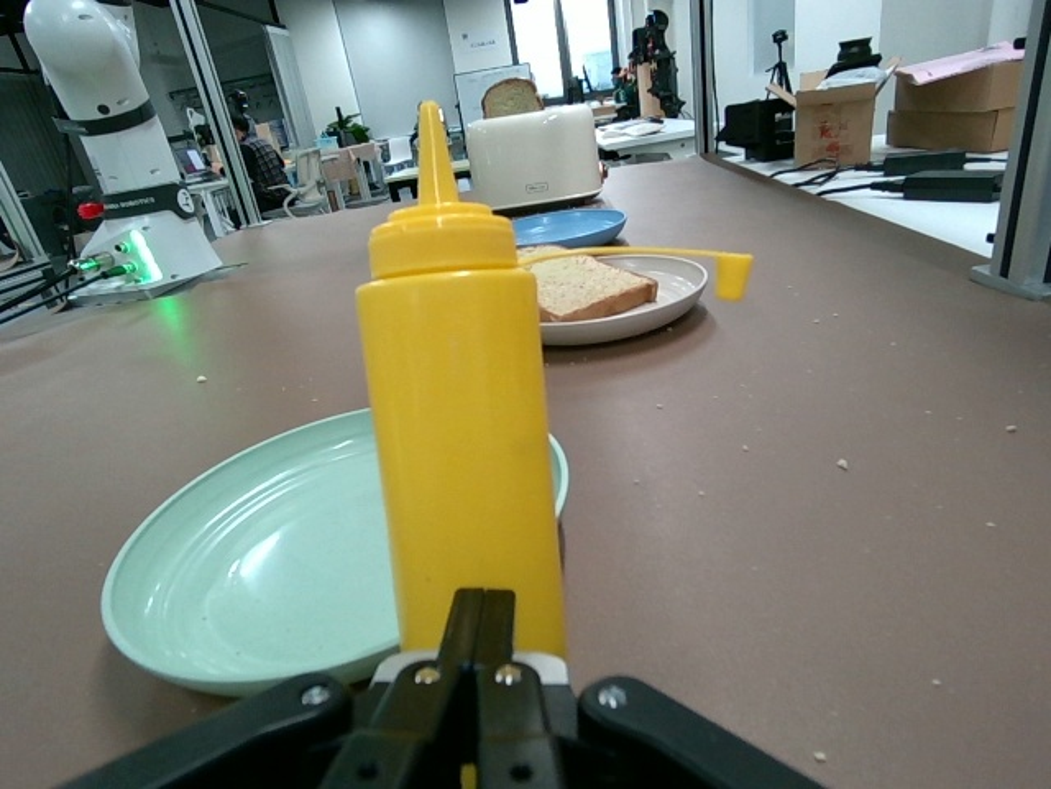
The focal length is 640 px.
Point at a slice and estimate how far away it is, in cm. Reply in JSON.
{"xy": [578, 288], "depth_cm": 53.7}
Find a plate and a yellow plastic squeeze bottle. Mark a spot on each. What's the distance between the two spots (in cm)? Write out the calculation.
Plate: at (253, 582), depth ≈ 27.1 cm
Yellow plastic squeeze bottle: at (447, 308), depth ≈ 12.8 cm
Gap across the image ≈ 14.1 cm
Depth gap = 27.1 − 12.8 = 14.3 cm
Total distance = √(gap across the image² + depth gap²) = √(14.1² + 14.3²) = 20.1 cm
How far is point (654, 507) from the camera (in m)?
0.290
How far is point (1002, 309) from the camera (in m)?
0.436
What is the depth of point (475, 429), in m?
0.135
